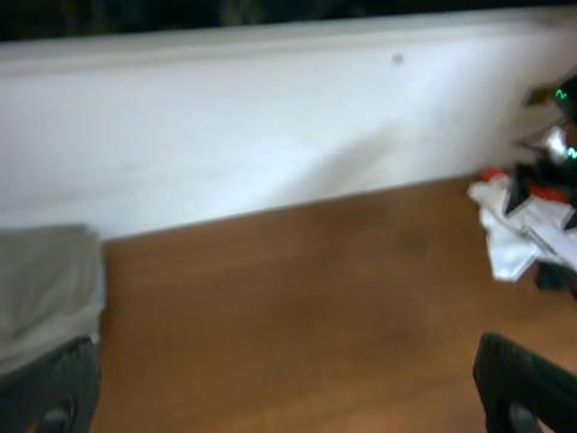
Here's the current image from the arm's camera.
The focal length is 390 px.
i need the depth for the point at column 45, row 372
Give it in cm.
I'd say 8 cm.
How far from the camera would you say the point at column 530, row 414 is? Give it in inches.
Around 3 in.
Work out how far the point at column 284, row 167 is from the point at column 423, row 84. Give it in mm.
About 340 mm apart.
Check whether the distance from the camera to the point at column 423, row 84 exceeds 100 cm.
No.
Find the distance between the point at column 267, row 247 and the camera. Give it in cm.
That's 83 cm.
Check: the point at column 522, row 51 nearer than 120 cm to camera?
Yes.
